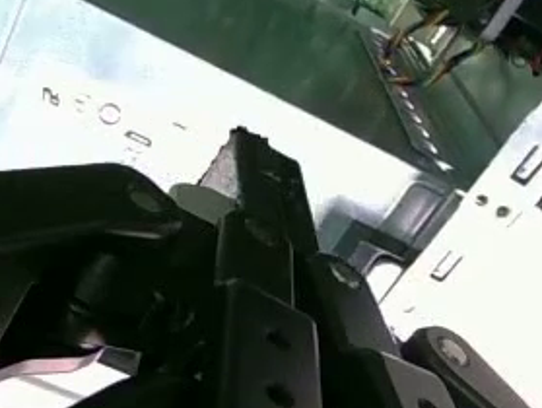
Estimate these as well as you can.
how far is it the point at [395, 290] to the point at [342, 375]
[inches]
5.1 inches
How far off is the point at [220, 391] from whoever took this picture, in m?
0.082 metres
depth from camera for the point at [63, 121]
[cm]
21.6 centimetres
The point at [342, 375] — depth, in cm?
10.7 centimetres
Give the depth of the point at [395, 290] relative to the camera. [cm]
23.5 centimetres
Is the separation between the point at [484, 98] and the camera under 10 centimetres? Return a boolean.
False
